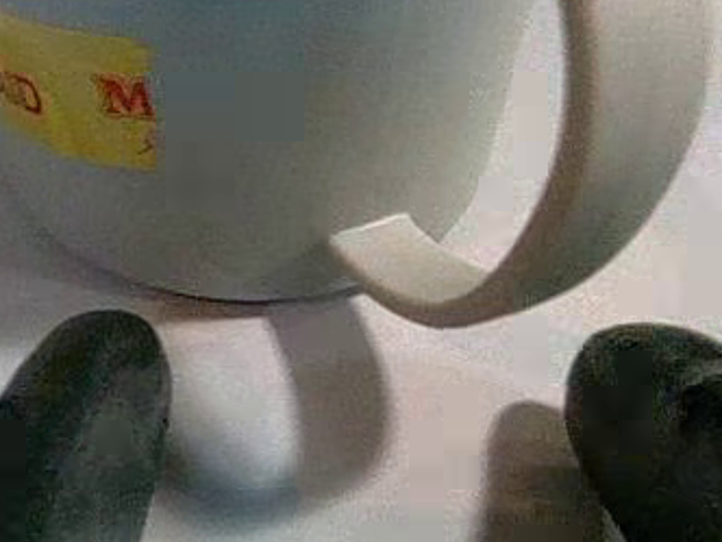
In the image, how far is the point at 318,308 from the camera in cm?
12.2

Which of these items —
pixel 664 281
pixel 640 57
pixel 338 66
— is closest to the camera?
pixel 640 57

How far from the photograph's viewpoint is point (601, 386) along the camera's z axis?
93 millimetres

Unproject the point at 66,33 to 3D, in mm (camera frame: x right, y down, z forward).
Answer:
(-31, -25, 91)

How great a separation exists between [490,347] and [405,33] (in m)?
0.047

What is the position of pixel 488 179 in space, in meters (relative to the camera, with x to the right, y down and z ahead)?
(0.020, -0.014, 0.140)

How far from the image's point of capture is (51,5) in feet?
0.294

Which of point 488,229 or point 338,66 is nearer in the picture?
point 338,66

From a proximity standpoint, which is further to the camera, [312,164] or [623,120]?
[312,164]

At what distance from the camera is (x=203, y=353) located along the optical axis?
11.6cm

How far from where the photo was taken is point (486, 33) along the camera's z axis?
0.322 ft

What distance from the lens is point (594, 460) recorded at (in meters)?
0.098

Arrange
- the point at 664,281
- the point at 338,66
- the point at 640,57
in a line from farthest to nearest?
the point at 664,281 → the point at 338,66 → the point at 640,57

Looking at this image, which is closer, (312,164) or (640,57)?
(640,57)

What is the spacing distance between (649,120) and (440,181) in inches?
1.65

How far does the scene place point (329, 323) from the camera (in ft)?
0.397

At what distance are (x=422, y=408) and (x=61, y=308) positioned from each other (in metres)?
0.049

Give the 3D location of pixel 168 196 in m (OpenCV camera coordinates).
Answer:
(-0.023, -0.009, 0.104)

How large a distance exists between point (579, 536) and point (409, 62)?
0.184 feet

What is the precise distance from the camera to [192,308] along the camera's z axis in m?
0.120

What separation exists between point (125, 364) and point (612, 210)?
0.046m

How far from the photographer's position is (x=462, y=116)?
104 millimetres

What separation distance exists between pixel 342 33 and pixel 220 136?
0.74 inches
